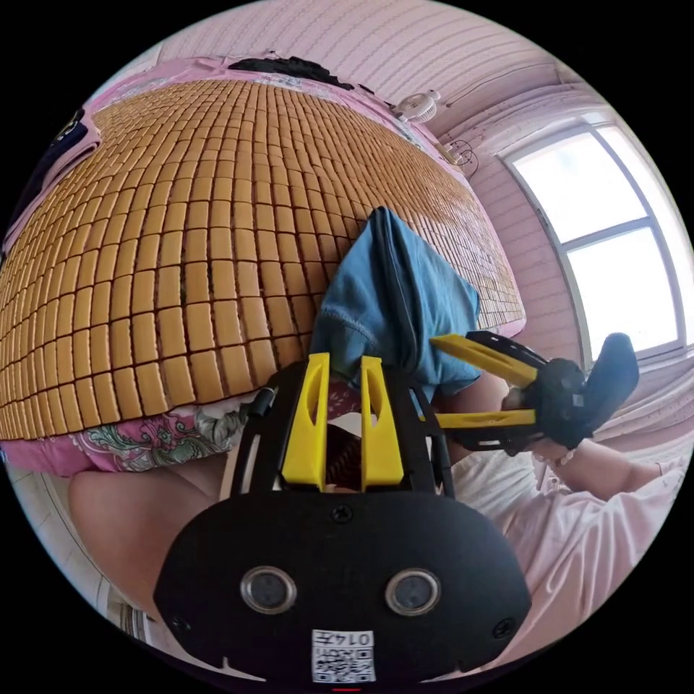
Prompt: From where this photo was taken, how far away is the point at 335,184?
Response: 29.1 cm.

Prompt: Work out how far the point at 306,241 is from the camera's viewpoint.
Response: 24.0 cm.

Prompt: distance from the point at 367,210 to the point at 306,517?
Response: 42.0 cm.

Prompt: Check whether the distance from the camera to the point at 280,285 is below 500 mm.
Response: Yes.

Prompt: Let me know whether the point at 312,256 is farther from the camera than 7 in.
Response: Yes.

